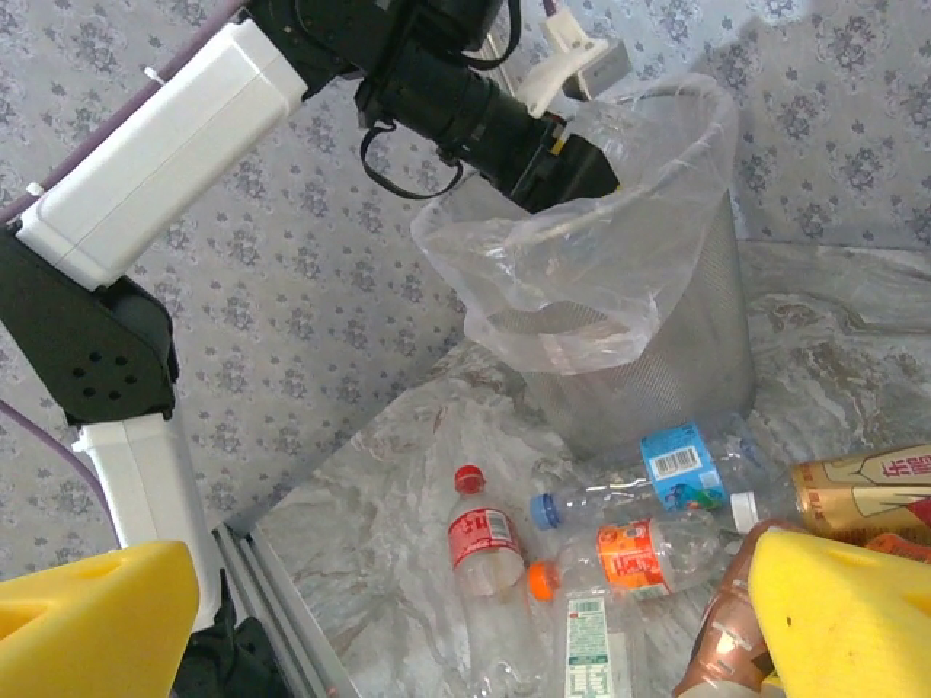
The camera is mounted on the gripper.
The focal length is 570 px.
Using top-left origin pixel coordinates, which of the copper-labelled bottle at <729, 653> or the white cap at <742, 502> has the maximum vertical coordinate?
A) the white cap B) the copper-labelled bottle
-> B
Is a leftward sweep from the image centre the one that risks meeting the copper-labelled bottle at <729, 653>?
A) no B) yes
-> A
